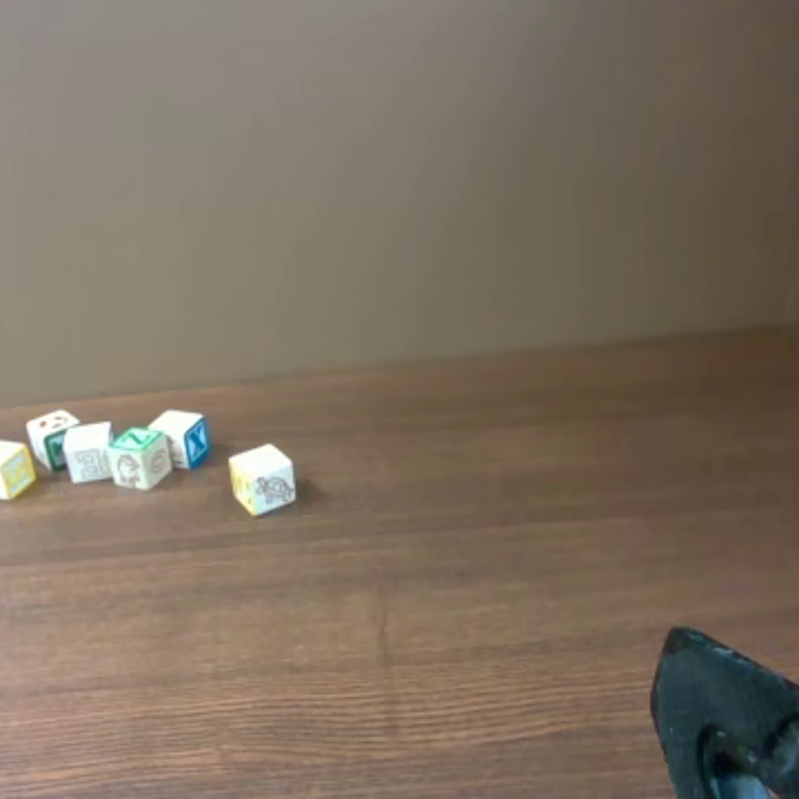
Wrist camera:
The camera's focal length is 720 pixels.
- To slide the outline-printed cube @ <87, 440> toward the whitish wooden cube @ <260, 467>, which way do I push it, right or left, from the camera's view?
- Right.
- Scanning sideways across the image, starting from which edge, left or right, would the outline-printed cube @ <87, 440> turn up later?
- Right.
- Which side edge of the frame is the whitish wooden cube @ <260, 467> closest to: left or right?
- Left.
